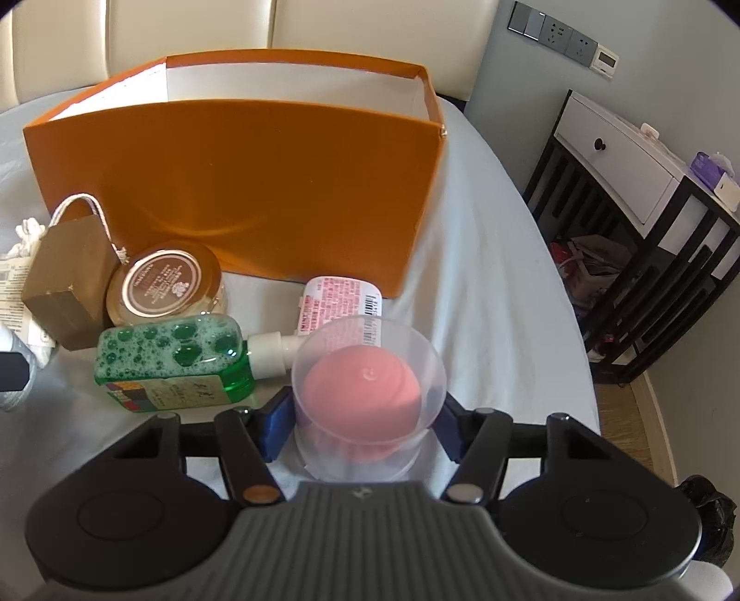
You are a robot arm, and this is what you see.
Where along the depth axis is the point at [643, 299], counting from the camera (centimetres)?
55.1 cm

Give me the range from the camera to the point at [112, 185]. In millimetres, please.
164 mm

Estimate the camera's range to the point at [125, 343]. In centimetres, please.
13.1 cm

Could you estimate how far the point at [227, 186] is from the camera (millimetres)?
165 mm

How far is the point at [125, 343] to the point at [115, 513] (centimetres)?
11.3 cm

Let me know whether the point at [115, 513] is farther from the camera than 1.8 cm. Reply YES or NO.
YES

